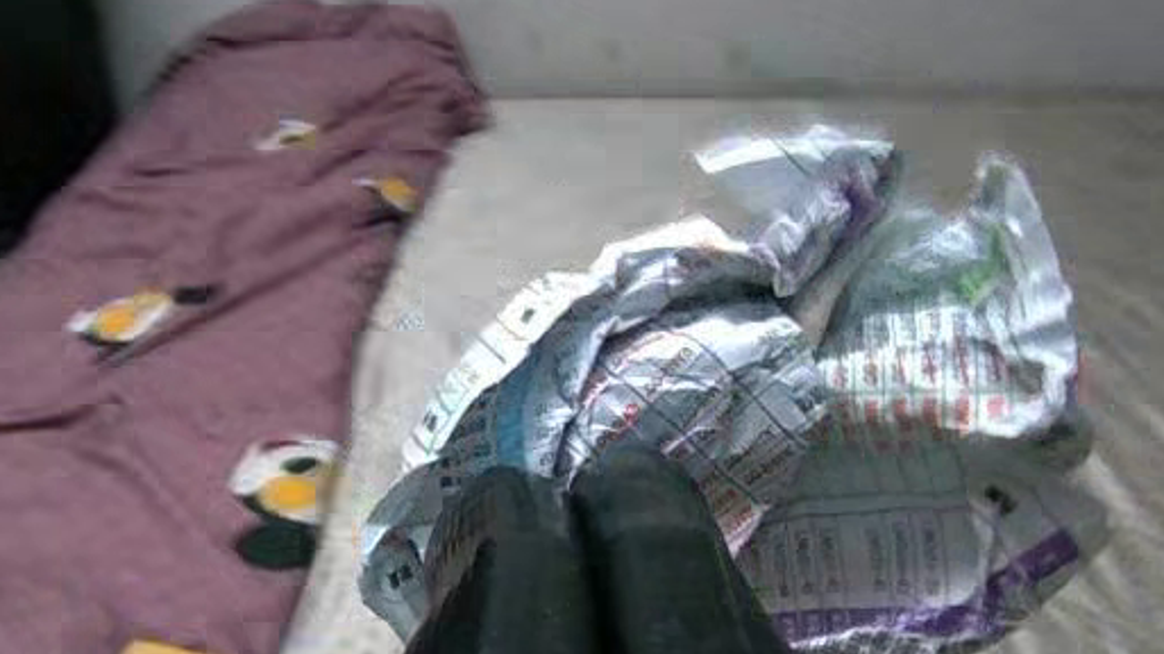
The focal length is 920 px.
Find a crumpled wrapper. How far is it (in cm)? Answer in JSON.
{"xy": [802, 409], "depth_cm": 12.1}
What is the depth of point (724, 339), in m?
0.120
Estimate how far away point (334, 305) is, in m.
0.848
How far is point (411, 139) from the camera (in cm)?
115.3
